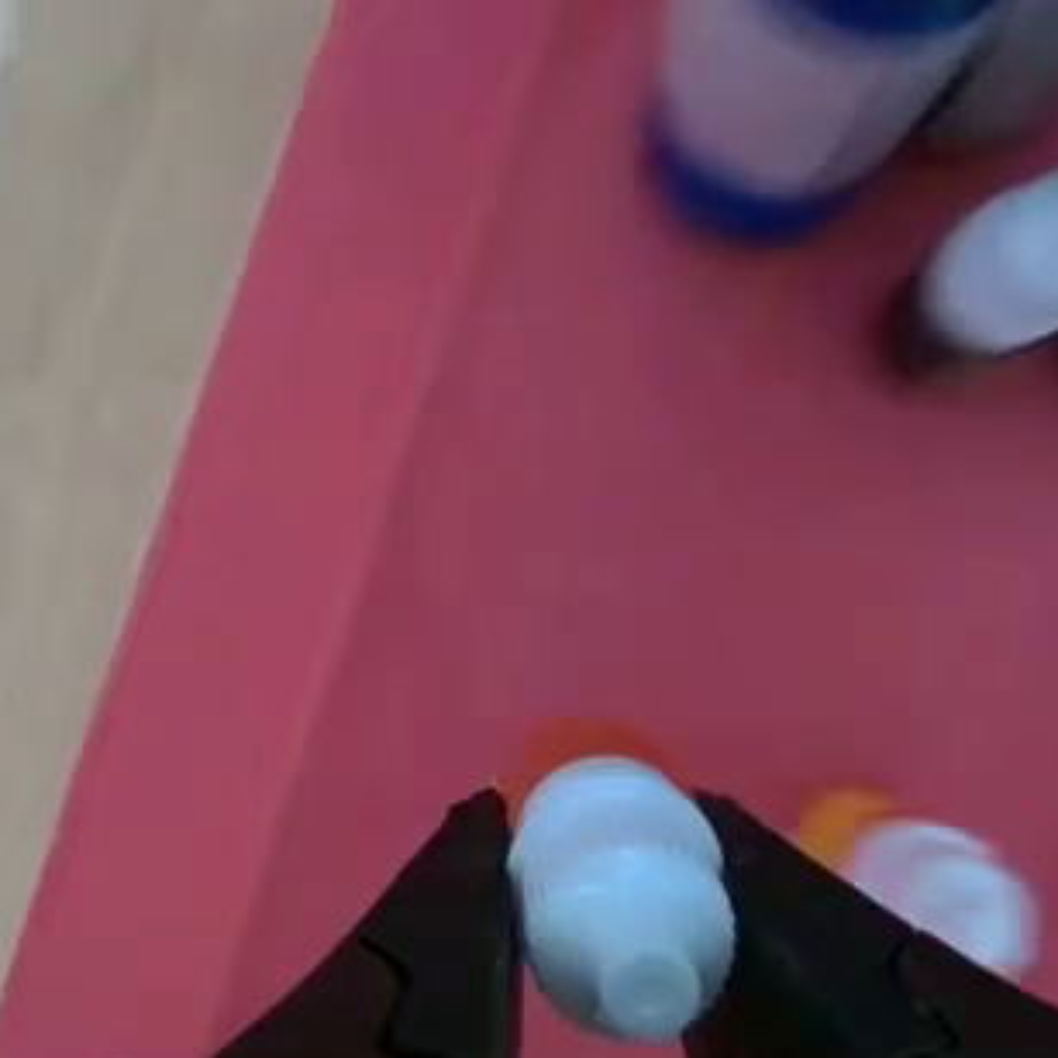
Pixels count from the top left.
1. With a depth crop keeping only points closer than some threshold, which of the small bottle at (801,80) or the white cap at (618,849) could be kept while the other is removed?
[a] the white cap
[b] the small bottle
a
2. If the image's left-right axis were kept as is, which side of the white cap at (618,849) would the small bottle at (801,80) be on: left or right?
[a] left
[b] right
b
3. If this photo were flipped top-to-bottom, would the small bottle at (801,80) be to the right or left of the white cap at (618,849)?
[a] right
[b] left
a
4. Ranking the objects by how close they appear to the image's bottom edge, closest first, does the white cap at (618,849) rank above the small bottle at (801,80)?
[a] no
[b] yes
b
